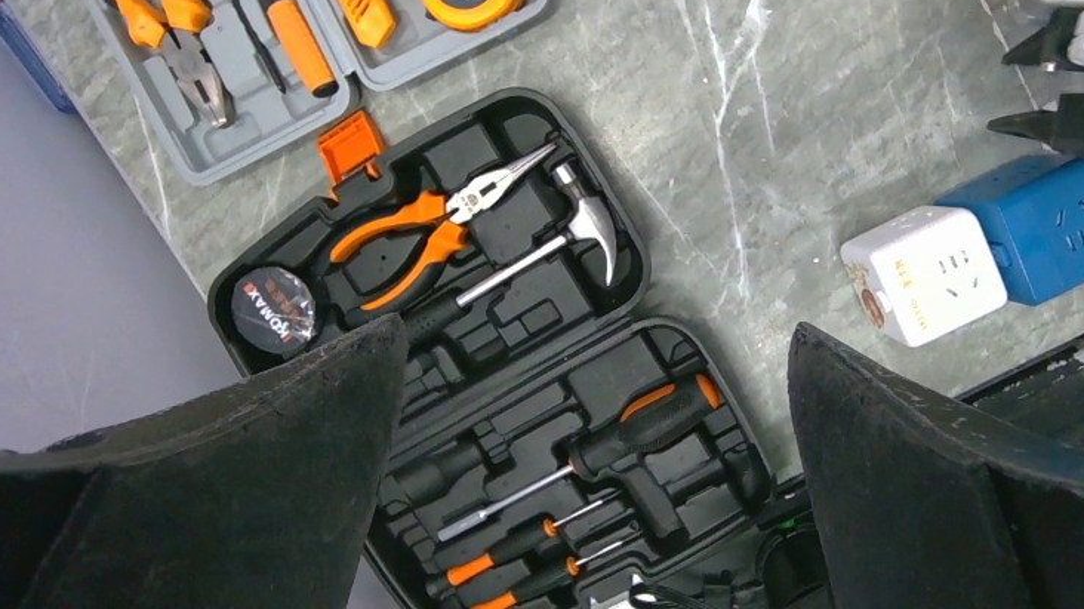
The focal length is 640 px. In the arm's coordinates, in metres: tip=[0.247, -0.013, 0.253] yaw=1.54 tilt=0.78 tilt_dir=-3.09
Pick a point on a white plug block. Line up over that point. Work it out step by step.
White plug block: at (918, 261)
Where the gripper would land: (642, 246)
Error right in the picture ≈ 0.141 m
Error up in the picture ≈ -0.003 m
Picture right, in the arm's axes = (cos(yaw), sin(yaw)) = (cos(1.54), sin(1.54)) = (0.031, 1.000)
Picture up, in the arm's axes = (-sin(yaw), cos(yaw)) = (-1.000, 0.031)
Move = error right · picture right + error up · picture up = 0.141 · (0.031, 1.000) + (-0.003) · (-1.000, 0.031) = (0.007, 0.141) m
New position = tip + move = (0.247, -0.013) + (0.007, 0.141) = (0.254, 0.128) m
Distance to move = √(0.007² + 0.141²) = 0.141 m
Already lined up (within 0.02 m)? 0.141 ≥ 0.02, so no
